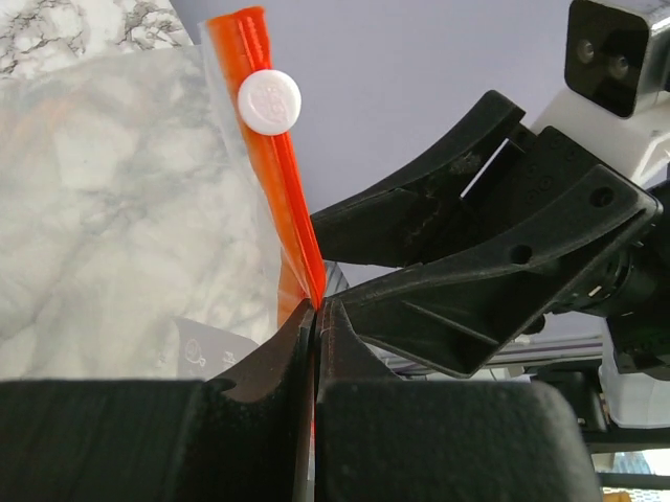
Seen from the camera, the white slider lies at a depth of 4.0 in.
In reality, the white slider is 0.6 in wide.
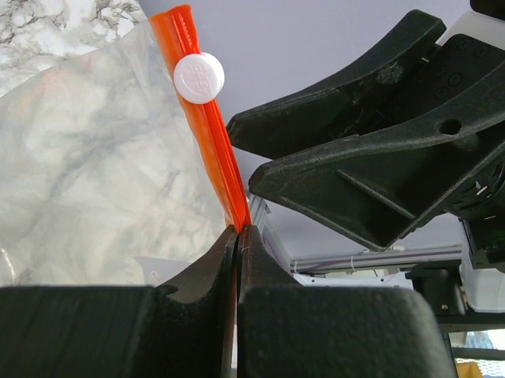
Seen from the camera, the white slider lies at a depth of 4.0 in.
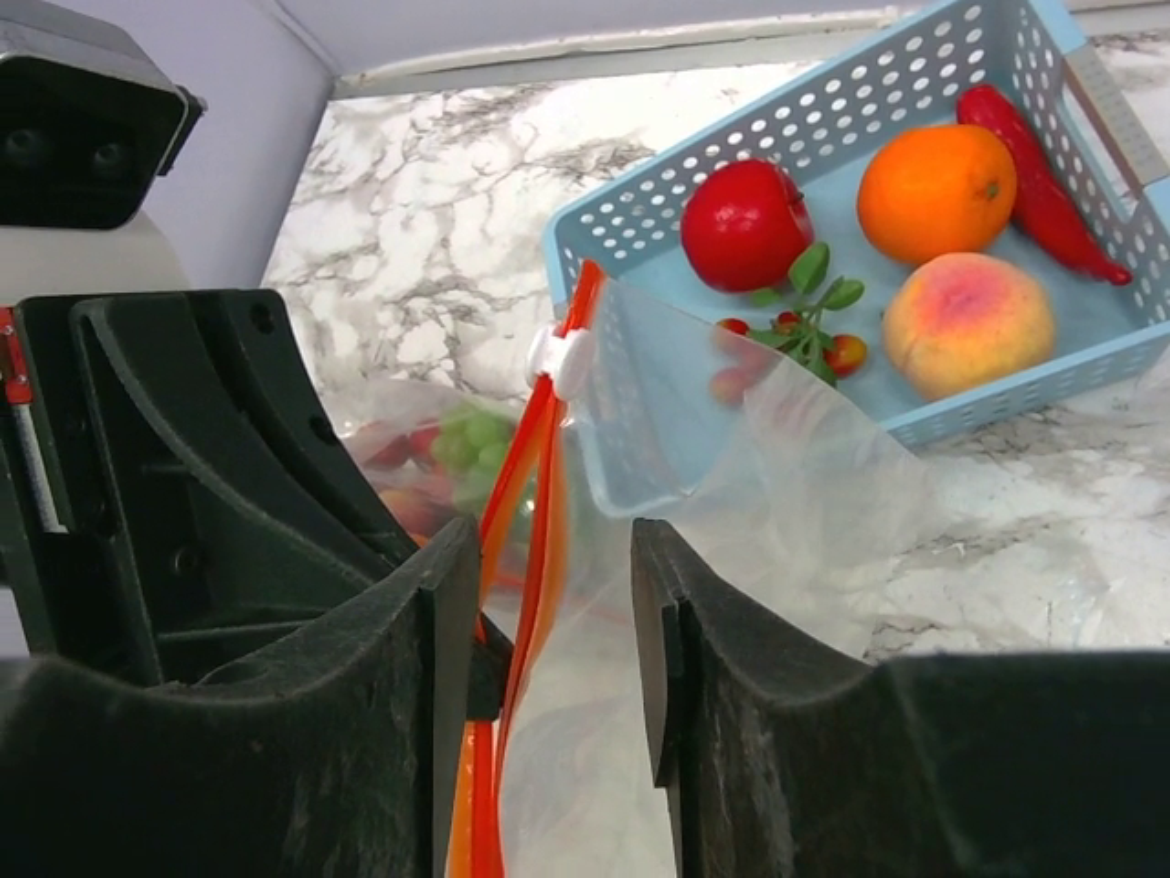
Seen from the camera, the blue basket lies at a depth of 19.1 in.
